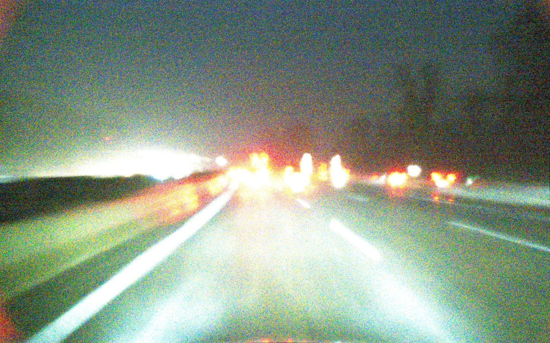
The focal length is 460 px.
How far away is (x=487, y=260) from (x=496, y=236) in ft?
11.1

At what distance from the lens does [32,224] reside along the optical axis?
636cm

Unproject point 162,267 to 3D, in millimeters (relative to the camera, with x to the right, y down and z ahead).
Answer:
(-1802, 1453, 7140)

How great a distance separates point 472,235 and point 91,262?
8440 mm

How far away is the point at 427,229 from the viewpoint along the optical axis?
12.0 m

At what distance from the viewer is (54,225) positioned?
6945 millimetres

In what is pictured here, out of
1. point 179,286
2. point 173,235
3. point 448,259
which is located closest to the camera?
point 179,286

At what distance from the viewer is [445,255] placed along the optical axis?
8.32 meters

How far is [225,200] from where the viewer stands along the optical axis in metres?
23.3

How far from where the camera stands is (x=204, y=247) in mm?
9004

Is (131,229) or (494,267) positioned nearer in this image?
(494,267)

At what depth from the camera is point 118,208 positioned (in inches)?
401

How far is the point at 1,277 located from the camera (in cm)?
539

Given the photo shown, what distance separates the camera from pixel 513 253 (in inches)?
335

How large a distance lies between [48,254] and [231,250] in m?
3.13

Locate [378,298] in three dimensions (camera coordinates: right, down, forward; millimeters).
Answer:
(1199, 1508, 5607)

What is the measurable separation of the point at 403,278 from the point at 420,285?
0.44 meters

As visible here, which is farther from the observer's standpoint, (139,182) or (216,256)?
(139,182)

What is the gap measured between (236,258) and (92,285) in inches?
103

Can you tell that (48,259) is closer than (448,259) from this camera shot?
Yes

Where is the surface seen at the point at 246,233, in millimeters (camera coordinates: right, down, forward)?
(-780, 1454, 10832)

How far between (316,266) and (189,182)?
16125 mm

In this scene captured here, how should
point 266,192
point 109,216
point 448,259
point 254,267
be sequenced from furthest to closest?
point 266,192 → point 109,216 → point 448,259 → point 254,267
